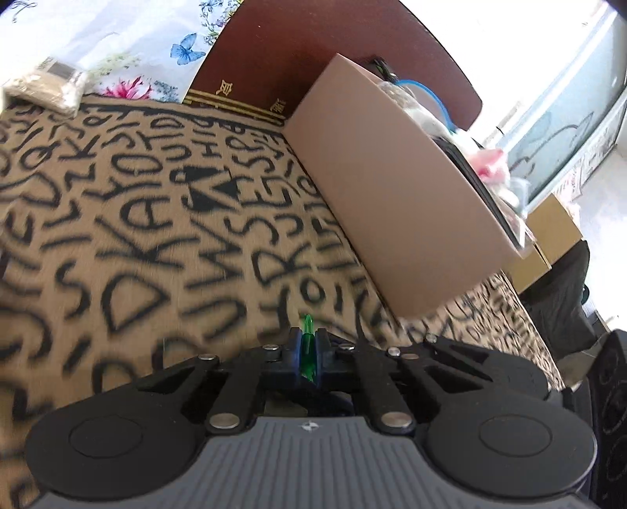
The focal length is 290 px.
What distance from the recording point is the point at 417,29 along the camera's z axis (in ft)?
0.894

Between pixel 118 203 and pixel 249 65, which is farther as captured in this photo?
pixel 249 65

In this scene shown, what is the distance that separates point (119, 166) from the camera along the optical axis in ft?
0.530

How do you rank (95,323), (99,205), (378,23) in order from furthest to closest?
(378,23) > (99,205) > (95,323)

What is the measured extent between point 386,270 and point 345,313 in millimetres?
57

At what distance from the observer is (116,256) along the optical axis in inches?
5.07

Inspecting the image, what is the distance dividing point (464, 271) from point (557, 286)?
1.895 m

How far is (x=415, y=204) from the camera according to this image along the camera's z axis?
206 millimetres

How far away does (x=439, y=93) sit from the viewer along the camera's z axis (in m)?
0.381

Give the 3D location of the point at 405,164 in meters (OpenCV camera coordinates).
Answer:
(0.074, -0.077, 0.207)

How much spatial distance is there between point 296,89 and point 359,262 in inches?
8.92

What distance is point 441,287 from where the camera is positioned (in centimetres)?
19.8

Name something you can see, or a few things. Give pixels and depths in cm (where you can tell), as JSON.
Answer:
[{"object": "cardboard box", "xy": [396, 204], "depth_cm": 21.9}, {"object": "tan rug", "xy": [156, 219], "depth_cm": 15.9}, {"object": "green clip", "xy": [307, 345]}, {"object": "blue cord", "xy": [431, 98]}, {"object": "dark wooden panel", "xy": [313, 42], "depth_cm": 25.9}, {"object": "floral cloth", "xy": [129, 39]}]

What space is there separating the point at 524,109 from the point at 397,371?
0.832m

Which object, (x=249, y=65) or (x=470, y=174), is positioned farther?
(x=249, y=65)

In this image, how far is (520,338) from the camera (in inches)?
15.22

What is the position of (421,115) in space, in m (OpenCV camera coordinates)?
(0.102, -0.135, 0.224)

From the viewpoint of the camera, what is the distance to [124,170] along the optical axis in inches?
6.39
